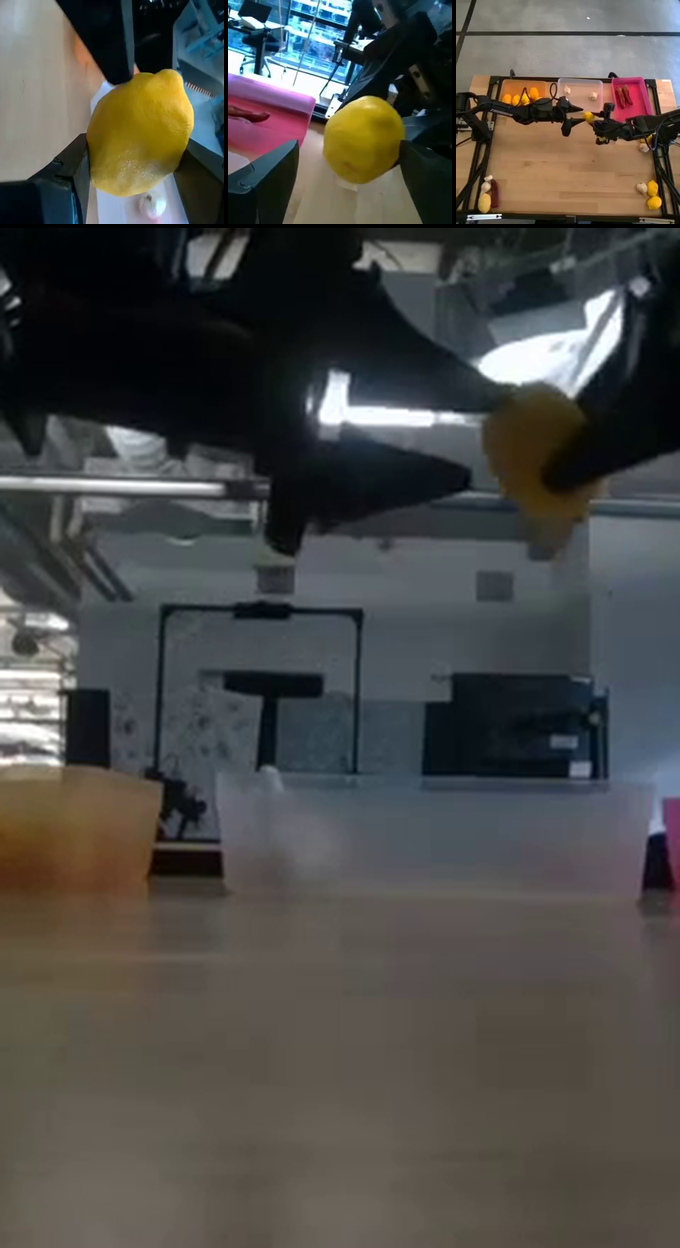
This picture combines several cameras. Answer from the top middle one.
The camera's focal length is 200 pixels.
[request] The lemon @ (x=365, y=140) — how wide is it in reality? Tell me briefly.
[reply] Around 53 mm, I'd say.
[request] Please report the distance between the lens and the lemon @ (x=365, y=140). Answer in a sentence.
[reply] The camera is 113 mm from the lemon @ (x=365, y=140).
